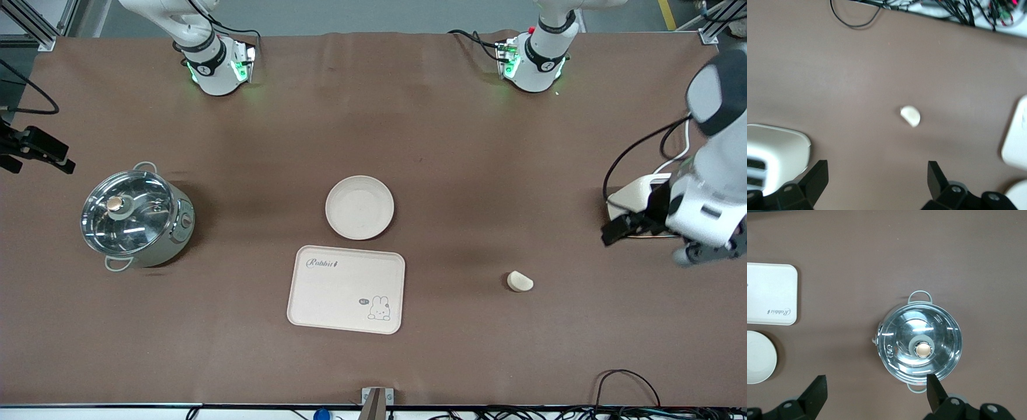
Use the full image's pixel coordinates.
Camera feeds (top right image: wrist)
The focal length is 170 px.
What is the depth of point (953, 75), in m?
0.528
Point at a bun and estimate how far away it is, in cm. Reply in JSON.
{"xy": [910, 116], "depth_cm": 50.9}
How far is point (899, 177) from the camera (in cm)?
54.7
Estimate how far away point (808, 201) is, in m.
0.086
